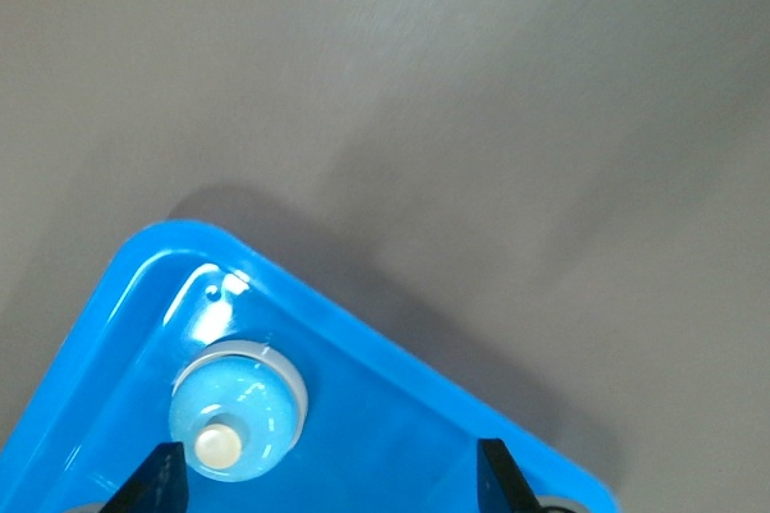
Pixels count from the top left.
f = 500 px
- Looking at the image, are the gripper's fingertips to the left or to the right of the bell?
= right
- Is the claw hovering to the right of the tray @ (374,346)? Write 1 for yes and 0 for no.
= 0
- Considering only up and down in the image, which one takes the gripper toward the tray @ (374,346)?
= up
